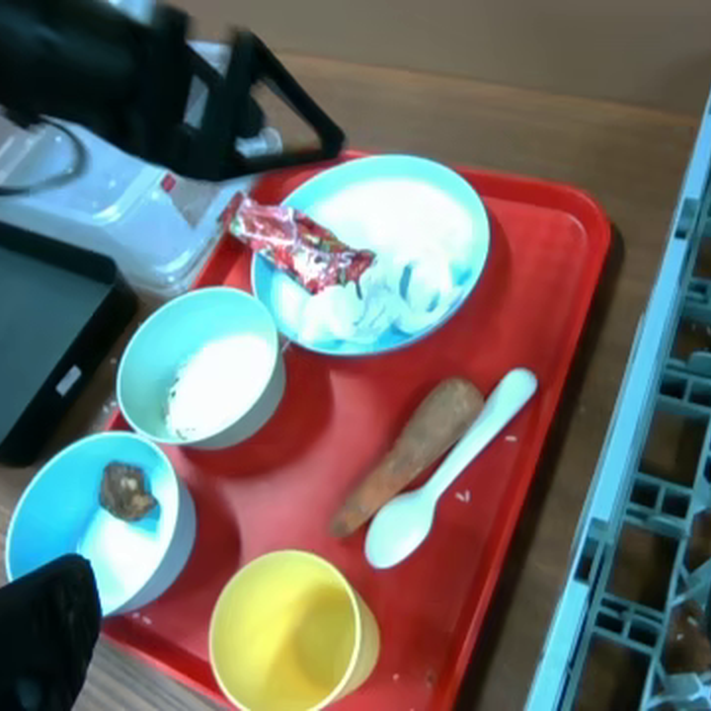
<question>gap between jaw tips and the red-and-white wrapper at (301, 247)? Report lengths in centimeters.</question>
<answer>roughly 41.6 centimeters</answer>
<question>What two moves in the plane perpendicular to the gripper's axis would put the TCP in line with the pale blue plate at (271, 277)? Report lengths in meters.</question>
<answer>0.107 meters left / 0.085 meters down</answer>
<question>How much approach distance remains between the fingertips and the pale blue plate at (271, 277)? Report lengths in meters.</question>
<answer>roughly 0.415 meters</answer>
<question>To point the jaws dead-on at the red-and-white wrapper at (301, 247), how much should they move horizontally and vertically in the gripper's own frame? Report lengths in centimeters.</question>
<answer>8.0 centimeters left / 5.8 centimeters down</answer>
